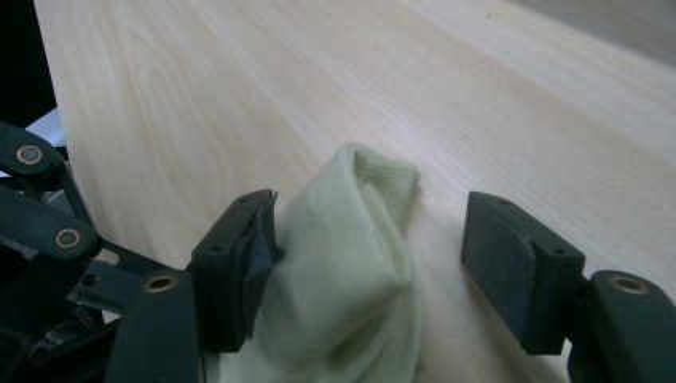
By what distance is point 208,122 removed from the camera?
0.177 meters

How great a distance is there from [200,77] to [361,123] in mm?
105

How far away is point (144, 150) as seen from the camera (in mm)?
181

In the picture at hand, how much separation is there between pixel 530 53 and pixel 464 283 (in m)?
0.096

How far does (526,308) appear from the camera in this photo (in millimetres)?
67

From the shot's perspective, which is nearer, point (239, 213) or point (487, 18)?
point (239, 213)

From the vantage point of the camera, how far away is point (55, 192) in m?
0.097

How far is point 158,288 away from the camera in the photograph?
0.062m

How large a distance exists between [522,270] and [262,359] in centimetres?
6.5

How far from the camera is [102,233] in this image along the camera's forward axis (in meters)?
0.165

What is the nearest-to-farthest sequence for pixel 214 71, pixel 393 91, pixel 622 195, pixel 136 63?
pixel 622 195
pixel 393 91
pixel 214 71
pixel 136 63

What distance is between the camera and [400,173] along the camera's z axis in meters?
0.114

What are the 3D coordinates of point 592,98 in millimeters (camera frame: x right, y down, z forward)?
(91, -33, 122)

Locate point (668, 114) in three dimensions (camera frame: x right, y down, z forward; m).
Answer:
(0.108, -0.025, 0.112)

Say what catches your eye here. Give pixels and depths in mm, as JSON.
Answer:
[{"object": "cloth", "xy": [343, 270], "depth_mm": 80}]

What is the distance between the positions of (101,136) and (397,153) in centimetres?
17.2

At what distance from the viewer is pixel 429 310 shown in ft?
0.358

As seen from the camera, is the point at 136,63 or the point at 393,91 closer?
the point at 393,91
